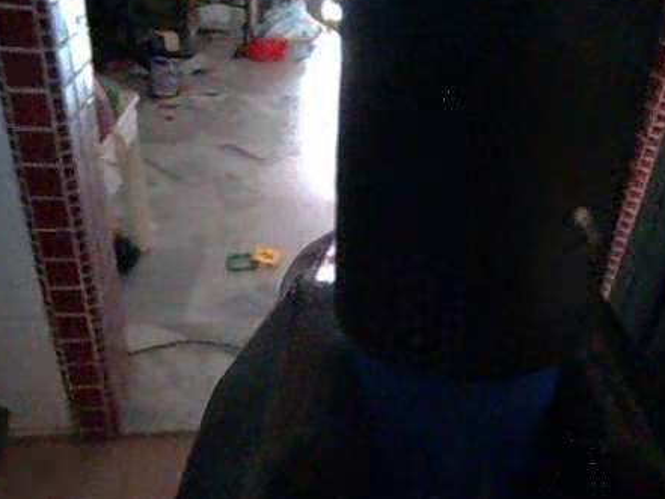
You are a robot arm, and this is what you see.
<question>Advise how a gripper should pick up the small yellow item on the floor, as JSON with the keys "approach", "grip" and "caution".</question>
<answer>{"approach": "come down from above", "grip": "close gently on opposite edges", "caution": "avoid dragging the green item beside it"}</answer>
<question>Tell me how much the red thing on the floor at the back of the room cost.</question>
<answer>I can't tell what it cost, because the photo doesn't show its price.</answer>
<question>What's the distance from my viewpoint to pixel (643, 190), in cm? Reply in plain English.</question>
<answer>About 95.3 cm.</answer>
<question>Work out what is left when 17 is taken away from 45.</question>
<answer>Taking 17 away from 45 leaves 28.</answer>
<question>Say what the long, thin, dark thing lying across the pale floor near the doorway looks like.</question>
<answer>It looks like a cable or cord.</answer>
